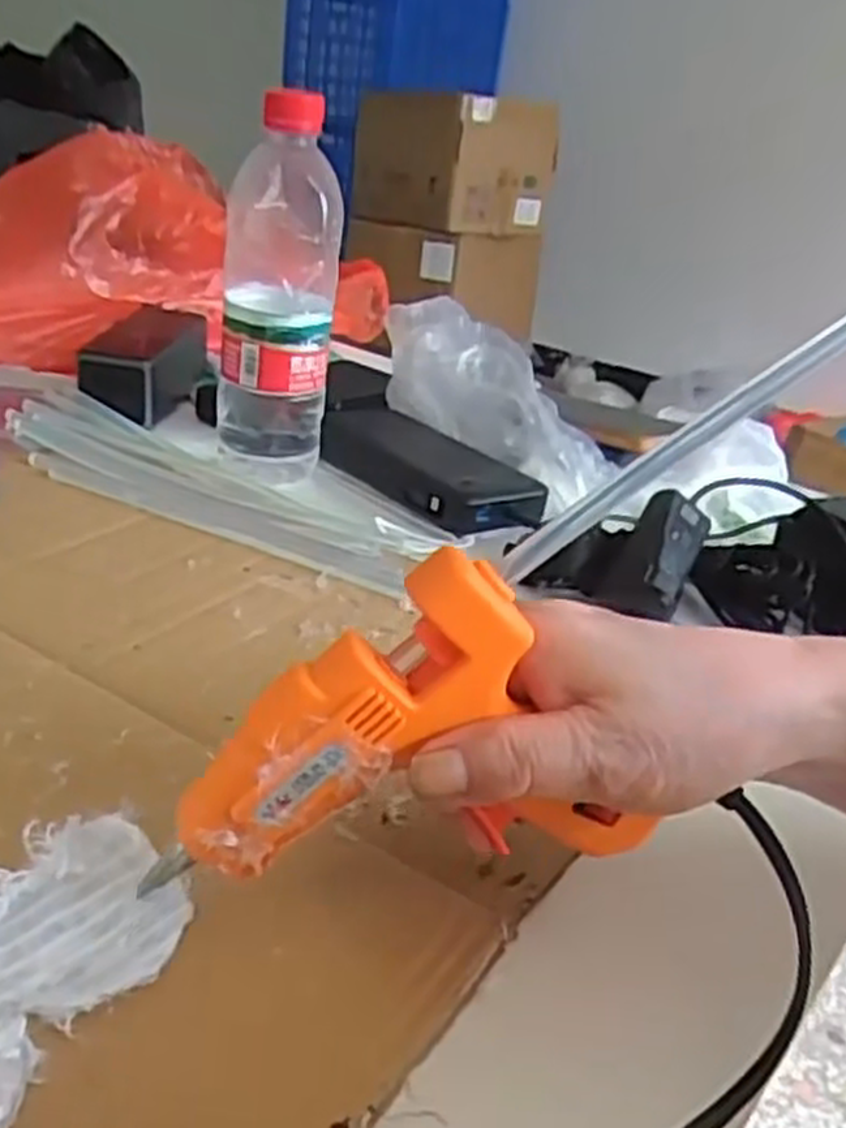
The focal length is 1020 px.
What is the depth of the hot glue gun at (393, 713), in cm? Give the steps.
Endpoints: (142, 881), (651, 834)
Real size ≈ 14.3 cm
Apparent size = √((651 − 142)² + (881 − 834)²) = 511 px
Distance from the camera = focal length × real size ÷ apparent size = 1020 × 14.3 ÷ 511 = 28.5 cm
